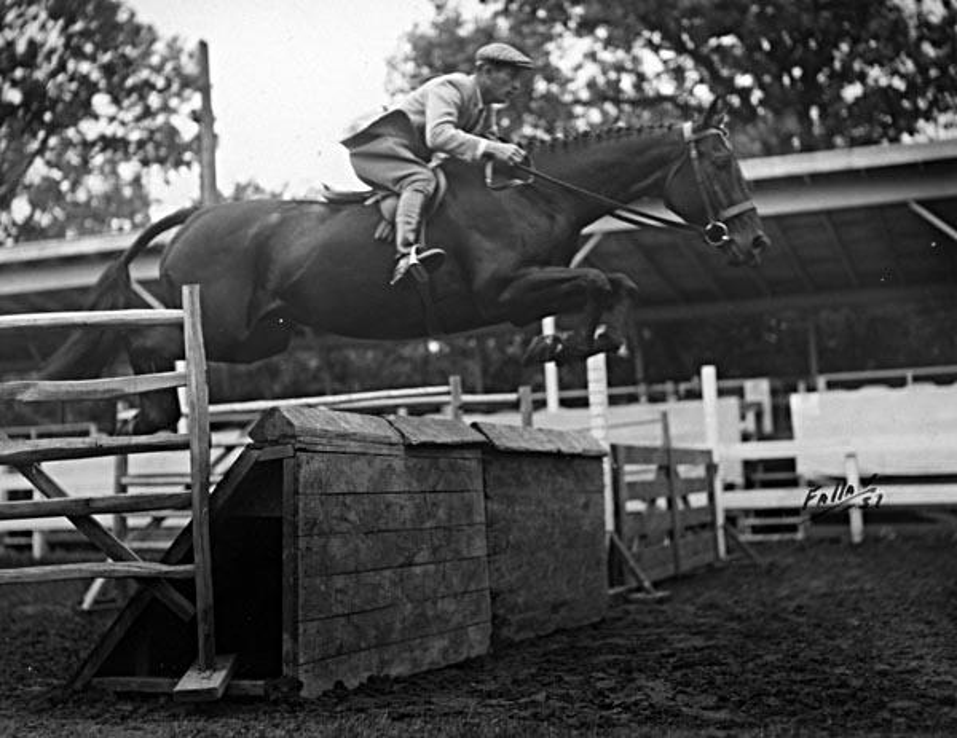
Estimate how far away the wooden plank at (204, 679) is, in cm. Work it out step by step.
Edges: (174, 695), (234, 656)
True size: about 23.8 cm
Size in pixels = sqrt((234 - 174)^2 + (695 - 656)^2) = 72 px
Focal length: about 1230 px
Depth = focal length * true size / size in pixels = 1230 * 23.8 / 72 = 406.6 cm
